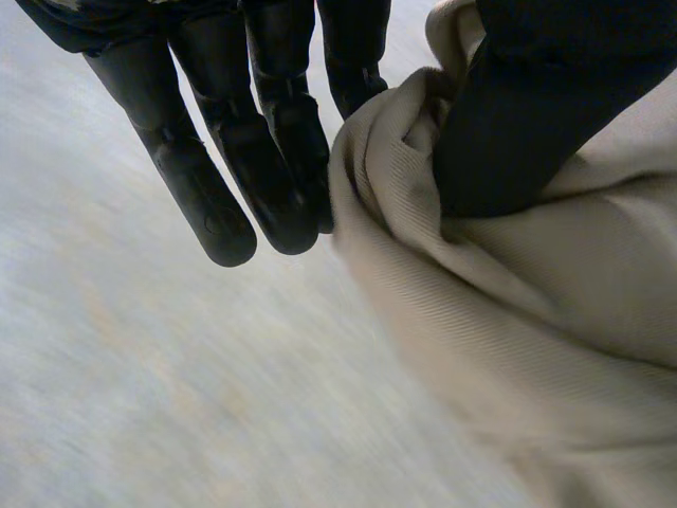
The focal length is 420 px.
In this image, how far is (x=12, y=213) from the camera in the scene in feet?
1.953

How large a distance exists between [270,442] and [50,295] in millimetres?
364

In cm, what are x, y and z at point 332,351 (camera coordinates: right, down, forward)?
(-0.9, 12.5, 54.9)

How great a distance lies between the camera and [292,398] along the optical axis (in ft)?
1.746

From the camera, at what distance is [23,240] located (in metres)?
0.586

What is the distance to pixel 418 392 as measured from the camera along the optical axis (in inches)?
21.04

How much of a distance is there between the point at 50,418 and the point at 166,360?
0.520 feet

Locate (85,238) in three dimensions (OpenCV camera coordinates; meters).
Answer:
(-0.364, -0.027, 0.590)

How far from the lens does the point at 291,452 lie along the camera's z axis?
0.513 metres

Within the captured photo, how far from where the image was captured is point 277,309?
0.566 metres

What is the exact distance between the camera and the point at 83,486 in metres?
0.503

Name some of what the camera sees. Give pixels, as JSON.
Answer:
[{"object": "shorts", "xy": [529, 318]}]

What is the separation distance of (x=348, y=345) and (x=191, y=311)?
0.218 metres

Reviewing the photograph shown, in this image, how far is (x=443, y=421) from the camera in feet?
1.718

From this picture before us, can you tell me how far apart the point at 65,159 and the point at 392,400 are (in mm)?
594
